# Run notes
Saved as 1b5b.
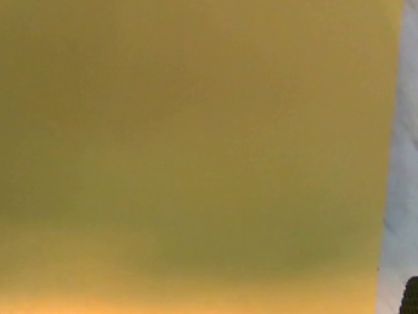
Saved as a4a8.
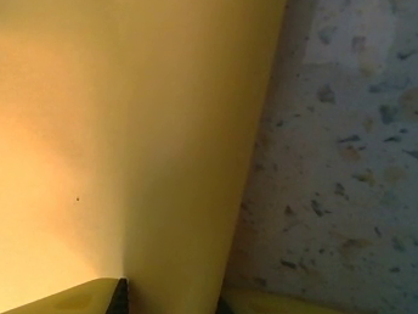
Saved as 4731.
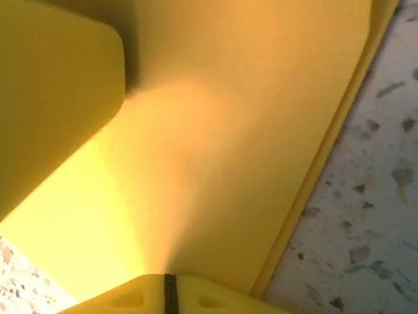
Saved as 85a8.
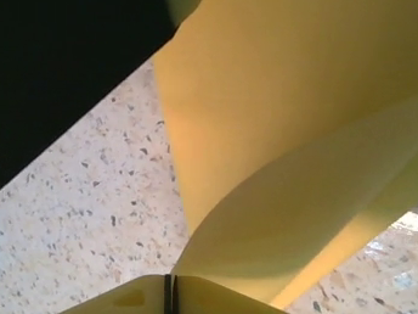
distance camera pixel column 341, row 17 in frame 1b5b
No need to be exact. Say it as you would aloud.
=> Ten centimetres
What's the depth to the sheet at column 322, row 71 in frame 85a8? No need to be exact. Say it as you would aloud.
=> Ten centimetres
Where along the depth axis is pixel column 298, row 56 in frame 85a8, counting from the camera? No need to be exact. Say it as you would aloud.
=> Ten centimetres
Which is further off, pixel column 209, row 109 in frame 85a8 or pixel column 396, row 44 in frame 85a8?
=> Pixel column 209, row 109 in frame 85a8
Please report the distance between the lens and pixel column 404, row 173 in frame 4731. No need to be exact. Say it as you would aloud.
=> Seven centimetres
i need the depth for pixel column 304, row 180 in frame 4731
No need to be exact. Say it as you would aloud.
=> Seven centimetres
